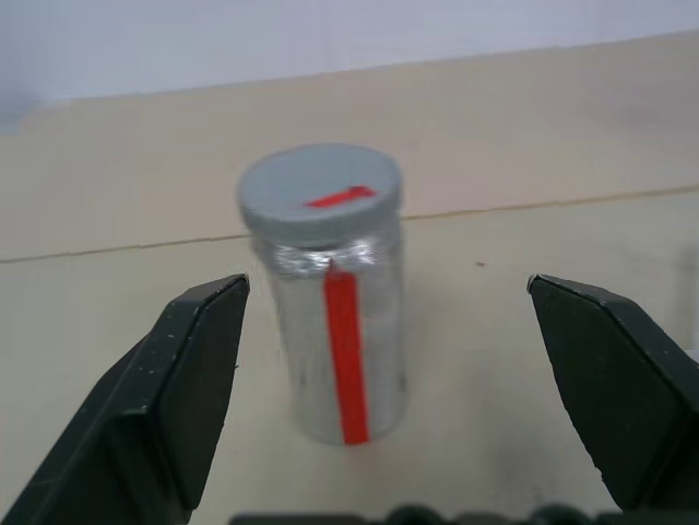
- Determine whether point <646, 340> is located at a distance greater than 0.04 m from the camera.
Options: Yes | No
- Yes
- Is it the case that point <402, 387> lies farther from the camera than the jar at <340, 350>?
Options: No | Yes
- Yes
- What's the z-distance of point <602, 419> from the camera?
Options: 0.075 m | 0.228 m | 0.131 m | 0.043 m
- 0.075 m
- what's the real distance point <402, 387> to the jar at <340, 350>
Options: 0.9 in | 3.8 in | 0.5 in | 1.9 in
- 1.9 in
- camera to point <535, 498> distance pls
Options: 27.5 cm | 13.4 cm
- 13.4 cm
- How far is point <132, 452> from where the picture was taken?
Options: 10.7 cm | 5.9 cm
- 5.9 cm
